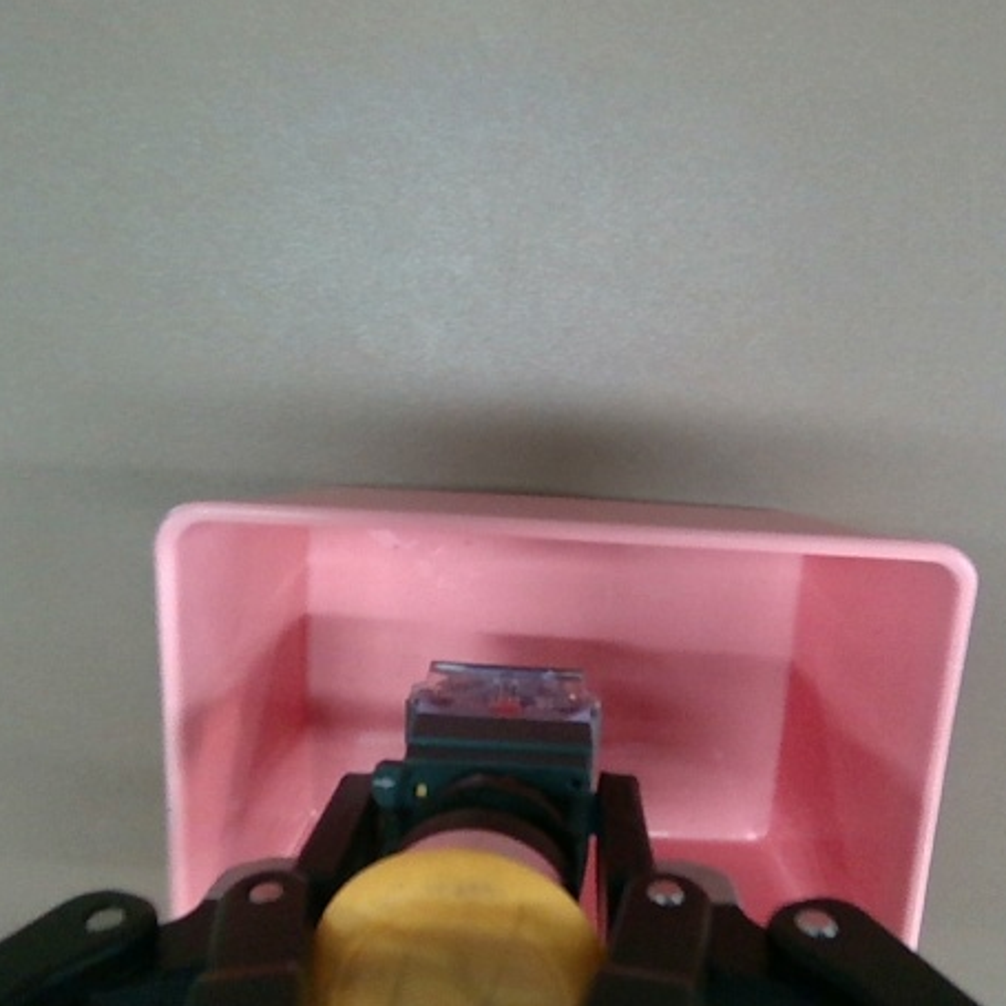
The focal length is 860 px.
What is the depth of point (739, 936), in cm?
11.4
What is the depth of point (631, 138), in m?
0.202
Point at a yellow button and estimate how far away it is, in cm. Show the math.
Pixel: (452, 956)
Edges: (315, 941), (598, 941)
Apparent size = 598 - 315 = 283 px
Actual size ≈ 3.6 cm
Distance = focal length · actual size / apparent size = 860 · 3.6 / 283 = 10.9 cm
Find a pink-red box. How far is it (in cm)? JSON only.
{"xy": [567, 529], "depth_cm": 15.9}
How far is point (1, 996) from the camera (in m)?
0.096
